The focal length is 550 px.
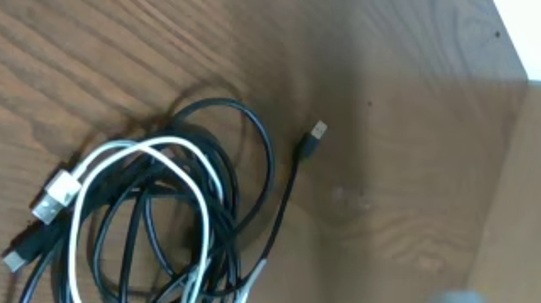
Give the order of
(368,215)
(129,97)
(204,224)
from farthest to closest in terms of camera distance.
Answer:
(368,215) → (204,224) → (129,97)

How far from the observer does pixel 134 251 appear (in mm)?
312

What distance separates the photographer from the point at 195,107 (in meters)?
0.330

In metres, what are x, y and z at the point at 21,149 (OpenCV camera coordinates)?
(-0.115, -0.001, 0.241)

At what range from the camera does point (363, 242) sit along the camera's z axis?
578mm

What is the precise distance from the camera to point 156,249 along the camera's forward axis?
1.061 feet

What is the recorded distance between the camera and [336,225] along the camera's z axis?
0.521 m

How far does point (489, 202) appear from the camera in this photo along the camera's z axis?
37.40 inches

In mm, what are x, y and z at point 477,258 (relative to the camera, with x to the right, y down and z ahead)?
(333, 177, 959)

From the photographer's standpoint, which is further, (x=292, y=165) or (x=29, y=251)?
(x=292, y=165)

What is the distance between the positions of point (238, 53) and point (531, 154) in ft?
2.443

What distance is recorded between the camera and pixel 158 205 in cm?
32.2

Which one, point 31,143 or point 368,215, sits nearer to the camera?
point 31,143

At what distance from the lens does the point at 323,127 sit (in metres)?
0.446

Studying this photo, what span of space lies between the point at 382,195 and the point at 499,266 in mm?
459

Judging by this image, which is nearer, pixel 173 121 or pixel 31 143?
pixel 31 143

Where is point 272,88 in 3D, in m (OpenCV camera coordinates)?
(-0.001, -0.044, 0.398)

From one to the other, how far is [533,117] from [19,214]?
0.907 meters

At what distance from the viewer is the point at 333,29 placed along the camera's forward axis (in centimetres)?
45.2

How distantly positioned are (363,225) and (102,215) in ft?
1.112

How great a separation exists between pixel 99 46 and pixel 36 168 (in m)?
0.069

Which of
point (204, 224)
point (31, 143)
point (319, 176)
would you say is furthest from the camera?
point (319, 176)

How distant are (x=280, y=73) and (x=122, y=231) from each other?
16.8 cm
